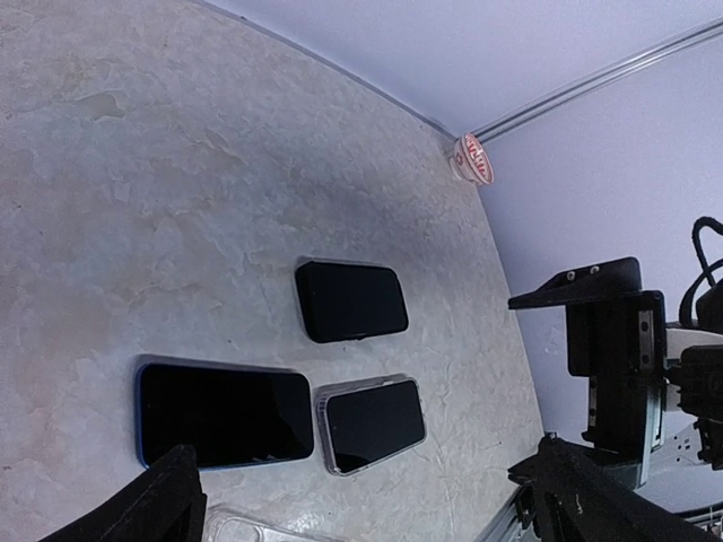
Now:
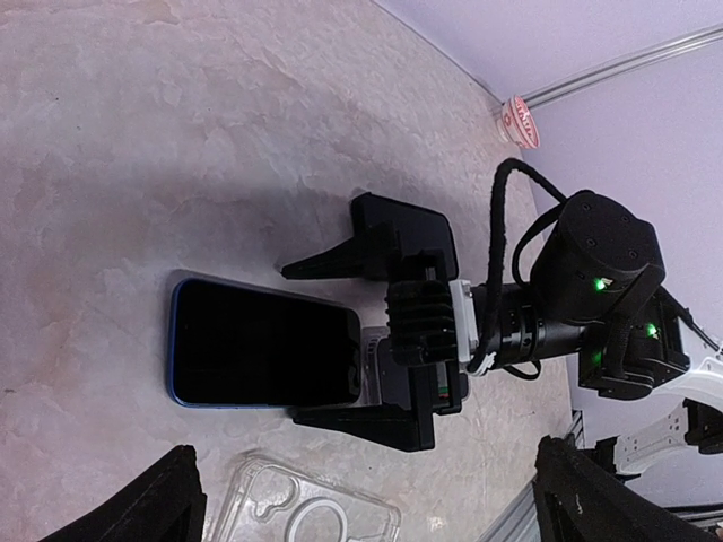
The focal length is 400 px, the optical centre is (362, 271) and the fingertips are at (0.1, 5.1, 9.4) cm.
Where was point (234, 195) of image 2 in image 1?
[184, 281]
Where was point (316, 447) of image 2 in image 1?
[276, 498]
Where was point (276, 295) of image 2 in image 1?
[227, 370]
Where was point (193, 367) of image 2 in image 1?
[158, 439]
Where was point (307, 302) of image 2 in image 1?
[257, 371]
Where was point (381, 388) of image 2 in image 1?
[333, 442]
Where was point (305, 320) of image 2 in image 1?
[256, 388]
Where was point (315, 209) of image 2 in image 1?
[261, 283]
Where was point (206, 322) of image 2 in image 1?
[166, 400]
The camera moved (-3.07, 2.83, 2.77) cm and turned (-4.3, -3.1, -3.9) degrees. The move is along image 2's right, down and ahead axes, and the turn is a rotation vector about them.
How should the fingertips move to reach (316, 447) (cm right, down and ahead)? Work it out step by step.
In image 1: (276, 498)
Lens distortion: too large to triangulate
Depth ≈ 25.5 cm
Right of the camera ≈ -3.1 cm
Down from the camera ≈ 12.1 cm
Offset = (right, down, depth) - fingertips = (-3.1, 12.1, 25.5) - (0.1, 5.1, 9.4) = (-3.2, 7.0, 16.1) cm
Between the fingers? no
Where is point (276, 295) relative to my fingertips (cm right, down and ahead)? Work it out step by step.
In image 1: (227, 370)
Lens distortion: too large to triangulate
Depth ≈ 25.1 cm
Right of the camera = (x - centre x) * depth / focal length = (276 - 362) * 25.1 / 400 = -5.4 cm
Down from the camera = (y - centre y) * depth / focal length = (295 - 271) * 25.1 / 400 = 1.5 cm
Offset = (right, down, depth) - fingertips = (-5.4, 1.5, 25.1) - (0.1, 5.1, 9.4) = (-5.5, -3.6, 15.7) cm
Between the fingers? no
